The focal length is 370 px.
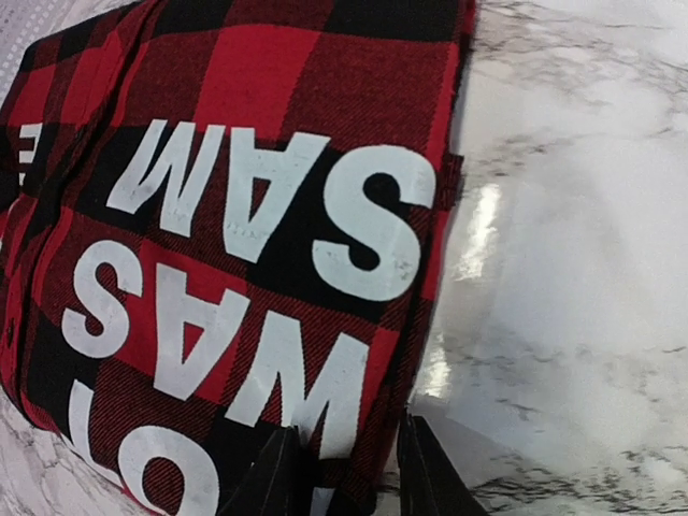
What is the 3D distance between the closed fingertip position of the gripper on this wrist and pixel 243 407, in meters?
0.03

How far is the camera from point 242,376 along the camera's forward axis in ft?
0.32

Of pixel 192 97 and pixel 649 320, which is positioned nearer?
pixel 649 320

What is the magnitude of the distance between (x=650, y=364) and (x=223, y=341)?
0.409 ft

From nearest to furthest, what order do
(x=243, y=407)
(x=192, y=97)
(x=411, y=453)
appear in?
(x=411, y=453), (x=243, y=407), (x=192, y=97)

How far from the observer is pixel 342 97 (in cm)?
10.4

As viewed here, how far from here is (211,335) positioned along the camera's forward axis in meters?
0.10

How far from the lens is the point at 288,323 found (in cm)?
9.7

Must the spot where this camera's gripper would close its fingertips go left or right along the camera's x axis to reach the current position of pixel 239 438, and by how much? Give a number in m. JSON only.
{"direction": "left", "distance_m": 0.029}

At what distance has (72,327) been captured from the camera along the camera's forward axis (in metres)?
0.11

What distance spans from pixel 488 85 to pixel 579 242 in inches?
2.27

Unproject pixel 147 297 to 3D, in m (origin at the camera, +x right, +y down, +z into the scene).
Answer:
(-0.061, 0.014, 0.109)

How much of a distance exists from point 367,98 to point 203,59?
6.6cm

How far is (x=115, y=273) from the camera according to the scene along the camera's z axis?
11.3 cm

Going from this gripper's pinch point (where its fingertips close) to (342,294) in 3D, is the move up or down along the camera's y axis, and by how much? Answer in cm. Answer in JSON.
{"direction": "up", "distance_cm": 4.2}

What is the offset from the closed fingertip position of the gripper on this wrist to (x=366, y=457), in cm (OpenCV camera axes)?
(0.7, 0.3, -0.2)

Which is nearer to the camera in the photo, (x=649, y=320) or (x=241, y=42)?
(x=649, y=320)

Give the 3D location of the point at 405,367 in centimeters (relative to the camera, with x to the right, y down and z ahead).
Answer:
(1.9, 3.0, 9.5)

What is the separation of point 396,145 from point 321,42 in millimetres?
47

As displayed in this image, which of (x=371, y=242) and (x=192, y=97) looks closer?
(x=371, y=242)

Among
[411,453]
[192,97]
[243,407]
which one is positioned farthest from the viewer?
[192,97]

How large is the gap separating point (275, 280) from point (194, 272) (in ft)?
0.09

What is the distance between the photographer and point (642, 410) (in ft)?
0.24

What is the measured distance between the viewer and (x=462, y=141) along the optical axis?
107 millimetres

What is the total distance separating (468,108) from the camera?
0.353ft

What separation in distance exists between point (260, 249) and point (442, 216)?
5.3cm

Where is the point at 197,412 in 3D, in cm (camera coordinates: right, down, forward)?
(-4.1, 4.7, 9.9)
